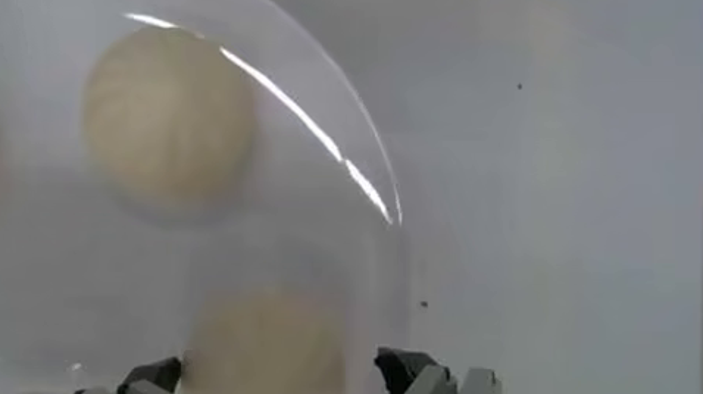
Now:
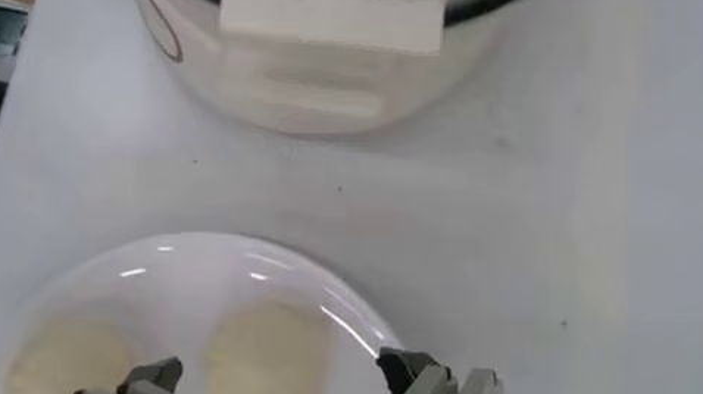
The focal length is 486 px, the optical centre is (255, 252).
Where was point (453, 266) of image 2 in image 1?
[410, 18]
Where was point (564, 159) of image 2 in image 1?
out of view
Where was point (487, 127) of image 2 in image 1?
out of view
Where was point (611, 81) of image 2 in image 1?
out of view
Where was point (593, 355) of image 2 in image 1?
[557, 122]
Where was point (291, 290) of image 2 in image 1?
[216, 26]
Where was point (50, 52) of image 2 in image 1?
out of view
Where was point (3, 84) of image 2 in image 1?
out of view
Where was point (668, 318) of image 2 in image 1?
[624, 83]
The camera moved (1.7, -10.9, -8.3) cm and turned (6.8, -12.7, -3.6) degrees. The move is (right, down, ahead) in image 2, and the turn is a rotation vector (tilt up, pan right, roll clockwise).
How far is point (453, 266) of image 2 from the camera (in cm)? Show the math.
Match in image 1: (410, 18)
Lens distortion: small
With the camera's turn undone = (410, 18) rotated by (-6.8, 12.7, 3.6) degrees = (542, 80)
Shift in y = 80 − 266 = -186 px
Pixels from centre = 80 − 252 = -172 px
Depth = (focal length × move down − pixels from centre × move ahead) ÷ shift = (486 × (-10.9) − (-172) × (-8.3)) ÷ (-186) = (-5297.4 − 1427.6) ÷ (-186) = -6725 ÷ (-186) = 36.2 cm
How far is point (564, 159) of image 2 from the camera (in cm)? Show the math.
Match in image 1: out of view, so can't triangulate
Estimated depth ≈ 37.6 cm
